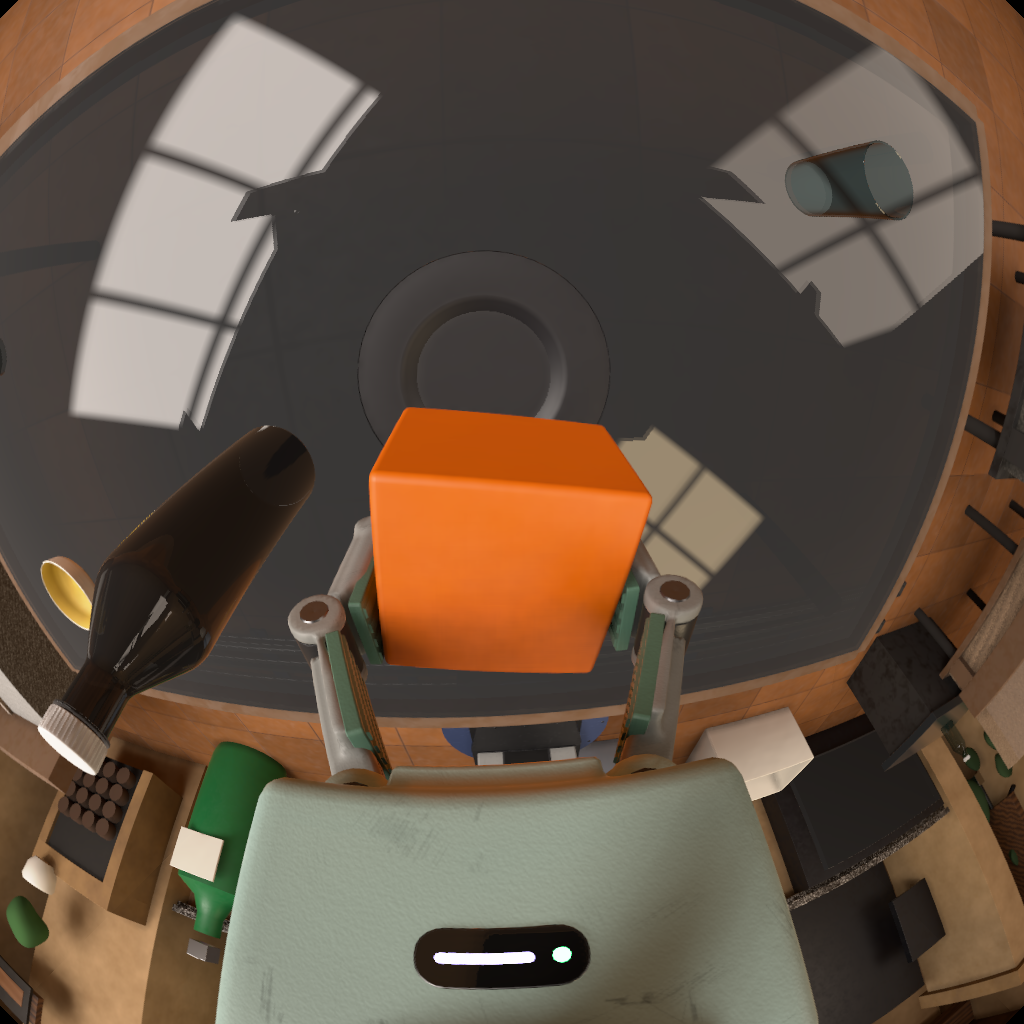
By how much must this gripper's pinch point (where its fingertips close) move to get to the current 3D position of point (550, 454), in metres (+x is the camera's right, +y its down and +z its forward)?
(0.015, -0.028, -0.036)

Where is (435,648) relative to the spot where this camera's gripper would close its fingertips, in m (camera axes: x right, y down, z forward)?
(-0.014, 0.021, -0.028)

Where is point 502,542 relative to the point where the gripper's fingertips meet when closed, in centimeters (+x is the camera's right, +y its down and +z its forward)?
(0.4, -0.8, -4.4)

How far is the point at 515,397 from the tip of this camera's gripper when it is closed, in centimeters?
24.5

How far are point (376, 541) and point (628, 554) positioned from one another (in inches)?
2.21

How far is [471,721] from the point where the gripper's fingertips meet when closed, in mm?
572

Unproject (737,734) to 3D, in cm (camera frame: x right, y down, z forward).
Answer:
(96.9, 95.6, 149.4)

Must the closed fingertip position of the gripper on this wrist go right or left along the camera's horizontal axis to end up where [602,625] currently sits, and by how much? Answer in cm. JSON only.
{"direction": "right", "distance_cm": 2.9}

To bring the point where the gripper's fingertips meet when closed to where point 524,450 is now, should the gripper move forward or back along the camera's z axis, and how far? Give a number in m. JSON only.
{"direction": "back", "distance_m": 0.036}

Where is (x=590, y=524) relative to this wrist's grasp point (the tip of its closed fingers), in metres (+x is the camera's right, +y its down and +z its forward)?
(0.023, -0.012, -0.046)

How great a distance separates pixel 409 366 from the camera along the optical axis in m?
0.33

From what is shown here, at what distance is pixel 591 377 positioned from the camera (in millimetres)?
339

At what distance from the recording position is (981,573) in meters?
1.31

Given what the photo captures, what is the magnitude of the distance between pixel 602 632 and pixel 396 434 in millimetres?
73

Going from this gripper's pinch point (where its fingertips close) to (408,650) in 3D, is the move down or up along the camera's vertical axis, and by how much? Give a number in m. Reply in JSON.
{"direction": "down", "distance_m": 0.022}

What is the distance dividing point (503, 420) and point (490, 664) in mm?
67

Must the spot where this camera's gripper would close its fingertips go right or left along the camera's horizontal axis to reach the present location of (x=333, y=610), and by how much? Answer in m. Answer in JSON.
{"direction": "left", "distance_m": 0.038}

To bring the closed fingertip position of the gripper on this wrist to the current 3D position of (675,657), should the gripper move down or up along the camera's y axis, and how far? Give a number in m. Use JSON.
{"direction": "down", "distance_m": 0.019}

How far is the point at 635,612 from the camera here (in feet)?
0.37

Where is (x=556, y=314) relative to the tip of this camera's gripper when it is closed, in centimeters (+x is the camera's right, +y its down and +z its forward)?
(4.1, -17.0, 17.6)
